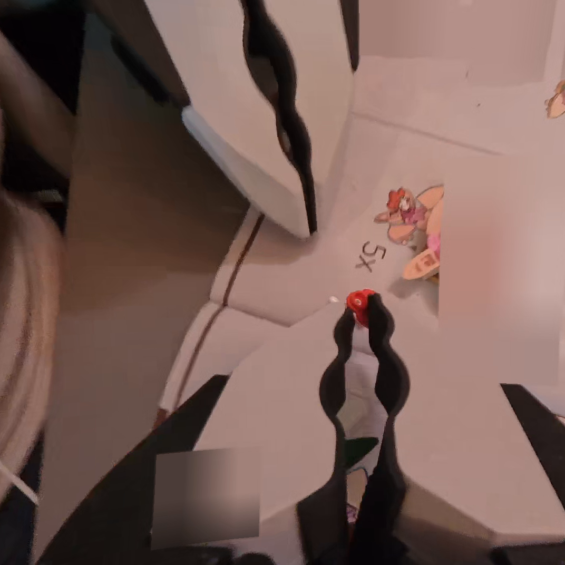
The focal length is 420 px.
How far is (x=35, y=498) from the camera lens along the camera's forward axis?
18.8 centimetres

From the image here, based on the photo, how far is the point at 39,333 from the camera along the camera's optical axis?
22.4 centimetres

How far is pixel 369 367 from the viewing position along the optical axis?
0.157m

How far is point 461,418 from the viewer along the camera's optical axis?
7.5 centimetres

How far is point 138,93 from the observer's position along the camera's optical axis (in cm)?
23.3

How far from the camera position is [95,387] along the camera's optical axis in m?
0.183

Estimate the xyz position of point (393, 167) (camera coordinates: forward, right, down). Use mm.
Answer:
(187, 51, -49)

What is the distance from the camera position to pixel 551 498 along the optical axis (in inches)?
2.24

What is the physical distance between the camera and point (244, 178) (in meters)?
0.156

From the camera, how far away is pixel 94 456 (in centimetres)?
17.2

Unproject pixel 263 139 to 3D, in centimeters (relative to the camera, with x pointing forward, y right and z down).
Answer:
(15.2, -0.4, -4.5)

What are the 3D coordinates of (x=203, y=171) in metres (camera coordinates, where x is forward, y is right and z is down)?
(0.209, -0.031, -0.047)
